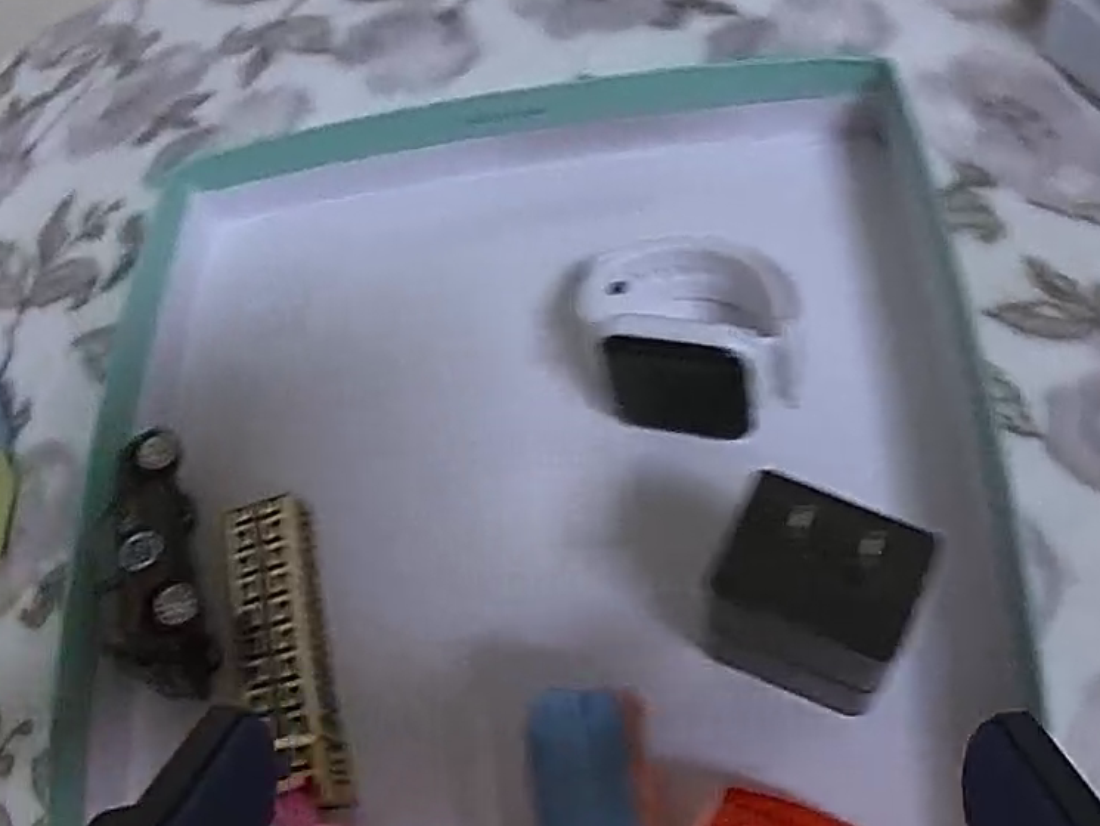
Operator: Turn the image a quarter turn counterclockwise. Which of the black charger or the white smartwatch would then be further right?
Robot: the black charger
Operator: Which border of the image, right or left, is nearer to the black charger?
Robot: right
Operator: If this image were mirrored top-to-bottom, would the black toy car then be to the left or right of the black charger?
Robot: left
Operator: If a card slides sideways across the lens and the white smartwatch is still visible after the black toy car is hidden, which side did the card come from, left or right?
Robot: left
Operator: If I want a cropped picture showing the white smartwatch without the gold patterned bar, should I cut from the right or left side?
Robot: left
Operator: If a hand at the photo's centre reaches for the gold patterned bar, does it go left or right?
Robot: left
